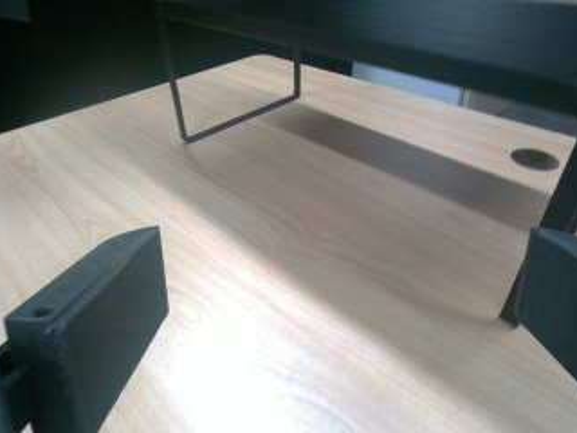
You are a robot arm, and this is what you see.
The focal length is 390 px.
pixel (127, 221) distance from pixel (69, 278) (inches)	14.1
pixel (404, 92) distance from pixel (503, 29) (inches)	15.3
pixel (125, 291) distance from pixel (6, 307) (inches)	12.5
